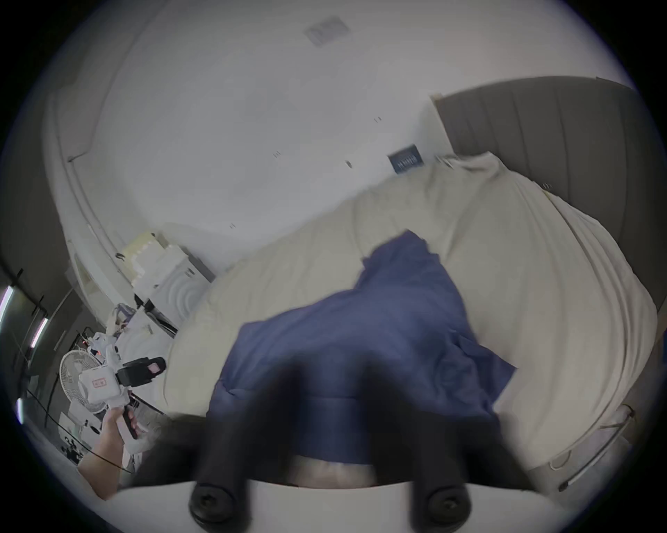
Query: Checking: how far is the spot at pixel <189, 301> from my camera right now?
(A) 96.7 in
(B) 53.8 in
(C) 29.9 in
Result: B
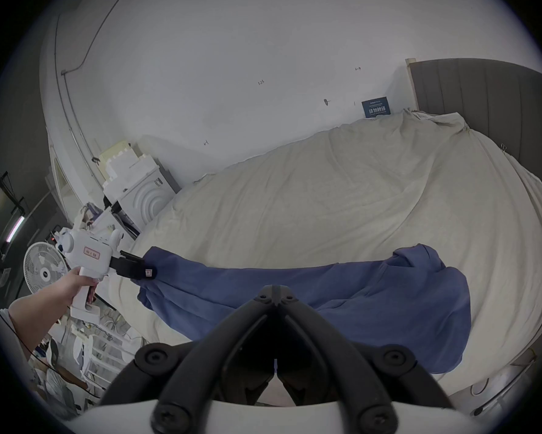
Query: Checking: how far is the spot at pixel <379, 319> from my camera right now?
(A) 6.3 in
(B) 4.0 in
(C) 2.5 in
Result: A
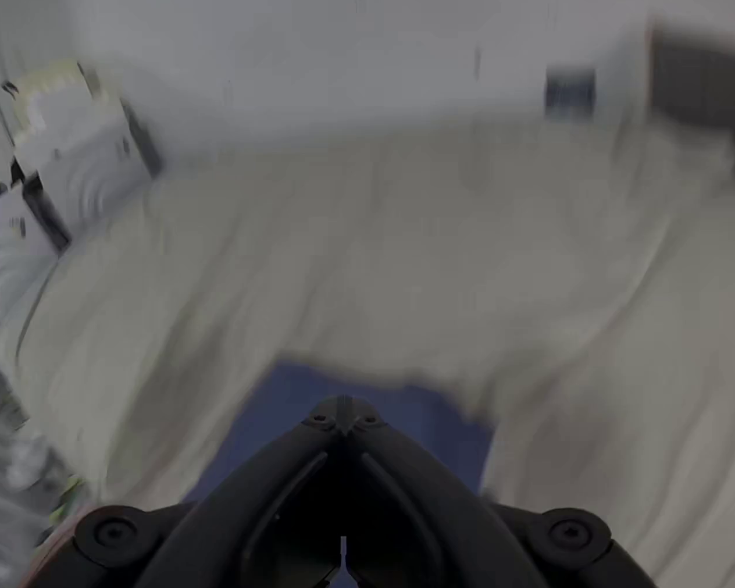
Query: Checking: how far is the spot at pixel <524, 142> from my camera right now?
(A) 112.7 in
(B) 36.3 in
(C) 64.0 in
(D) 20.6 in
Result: D
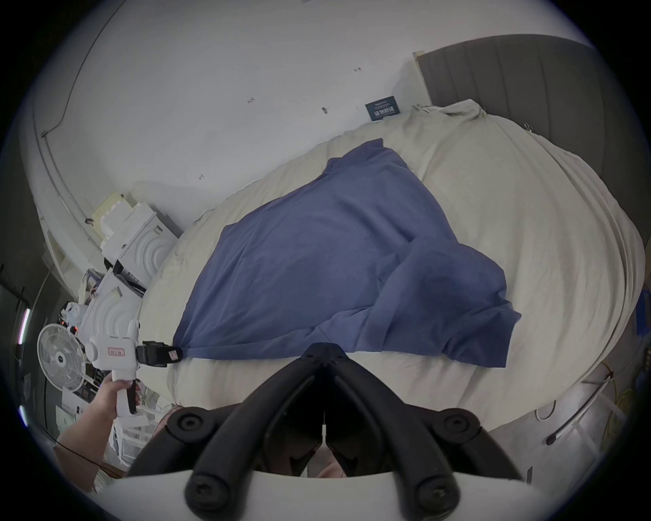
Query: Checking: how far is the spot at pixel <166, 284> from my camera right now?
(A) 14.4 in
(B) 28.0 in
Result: B
